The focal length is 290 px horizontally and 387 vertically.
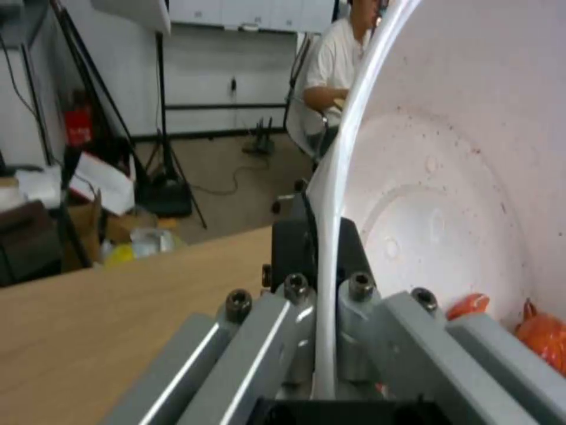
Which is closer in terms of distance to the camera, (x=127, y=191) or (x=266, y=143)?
(x=127, y=191)

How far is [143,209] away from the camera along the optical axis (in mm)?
1803

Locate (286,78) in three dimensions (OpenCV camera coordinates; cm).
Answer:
(4.7, -113.3, 318.8)

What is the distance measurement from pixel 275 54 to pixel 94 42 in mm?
1628

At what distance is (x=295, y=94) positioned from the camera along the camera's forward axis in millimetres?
1948

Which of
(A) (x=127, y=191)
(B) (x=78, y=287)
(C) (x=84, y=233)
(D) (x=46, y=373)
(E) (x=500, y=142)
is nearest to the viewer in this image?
(E) (x=500, y=142)

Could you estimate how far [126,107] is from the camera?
256.1 centimetres

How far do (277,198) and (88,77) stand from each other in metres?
1.613

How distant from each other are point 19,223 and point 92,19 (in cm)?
200.3

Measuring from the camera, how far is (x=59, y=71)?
2088 mm

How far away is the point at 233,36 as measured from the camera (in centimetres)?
273.0

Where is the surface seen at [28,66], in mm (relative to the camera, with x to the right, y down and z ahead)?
(-1132, -491, 1259)

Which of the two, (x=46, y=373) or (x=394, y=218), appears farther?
(x=46, y=373)

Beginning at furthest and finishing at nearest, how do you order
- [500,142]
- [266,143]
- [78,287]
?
[266,143] → [78,287] → [500,142]

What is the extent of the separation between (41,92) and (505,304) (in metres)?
1.985

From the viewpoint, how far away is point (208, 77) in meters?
2.782

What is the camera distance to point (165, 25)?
1.303 metres

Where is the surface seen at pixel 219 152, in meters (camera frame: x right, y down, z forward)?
(-0.635, -0.464, 2.892)

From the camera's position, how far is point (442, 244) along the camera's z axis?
0.206 metres

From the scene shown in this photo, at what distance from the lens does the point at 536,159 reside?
0.192 m

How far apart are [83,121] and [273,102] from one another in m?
1.844

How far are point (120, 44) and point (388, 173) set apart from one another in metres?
2.760
